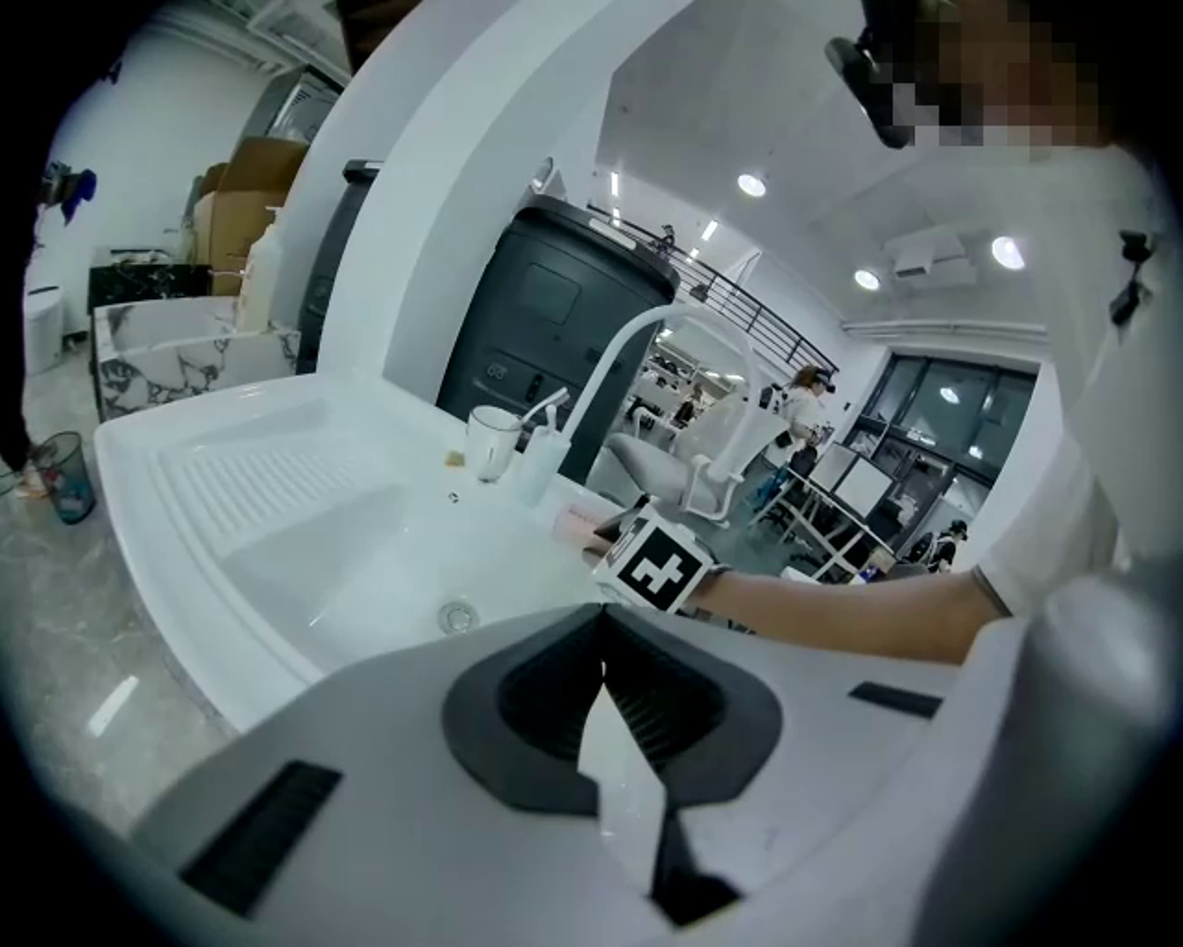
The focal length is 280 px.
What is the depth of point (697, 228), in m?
4.35
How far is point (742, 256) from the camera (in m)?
4.46
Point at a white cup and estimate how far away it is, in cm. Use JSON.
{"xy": [494, 431], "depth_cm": 35.7}
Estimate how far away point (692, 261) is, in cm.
472.5
